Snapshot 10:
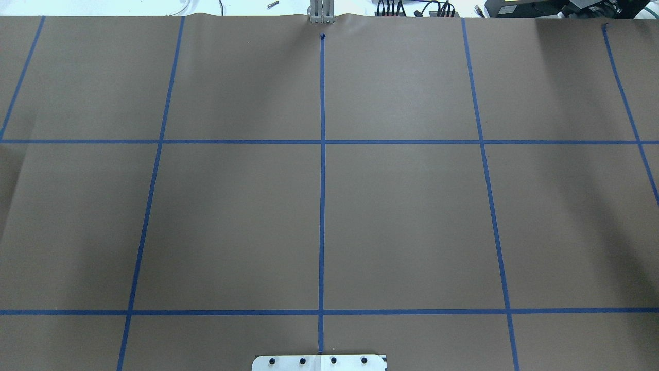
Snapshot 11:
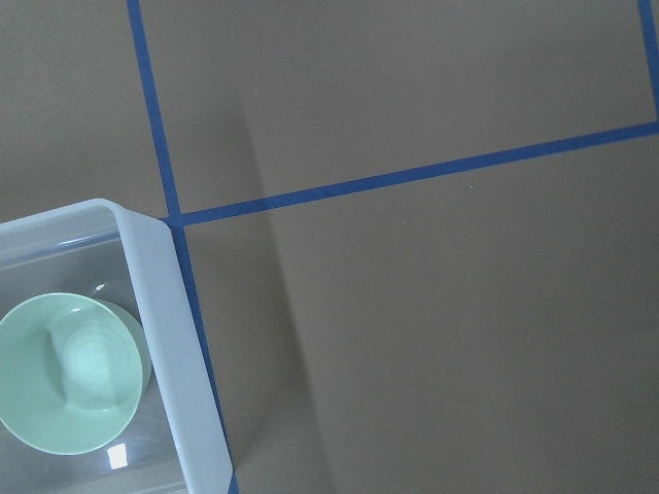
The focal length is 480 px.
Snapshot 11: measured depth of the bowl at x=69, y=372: 15.6 in
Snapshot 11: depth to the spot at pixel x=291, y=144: 15.2 in
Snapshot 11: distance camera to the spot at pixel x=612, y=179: 14.9 in
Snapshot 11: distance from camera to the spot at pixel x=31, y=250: 15.4 in
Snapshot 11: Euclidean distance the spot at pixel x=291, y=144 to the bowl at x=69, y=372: 10.3 in
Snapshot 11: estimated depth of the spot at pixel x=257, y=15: 15.0 in
